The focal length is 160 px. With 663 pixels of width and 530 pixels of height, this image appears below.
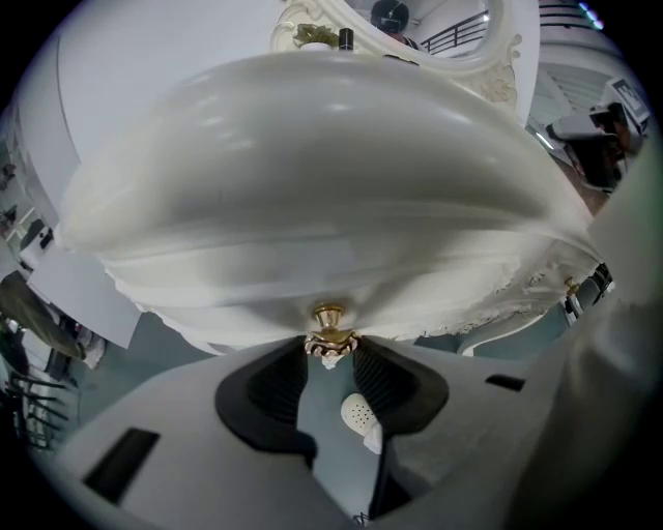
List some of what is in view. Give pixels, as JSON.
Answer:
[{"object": "gold knob", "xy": [329, 323]}]

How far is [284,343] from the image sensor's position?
8.2 cm
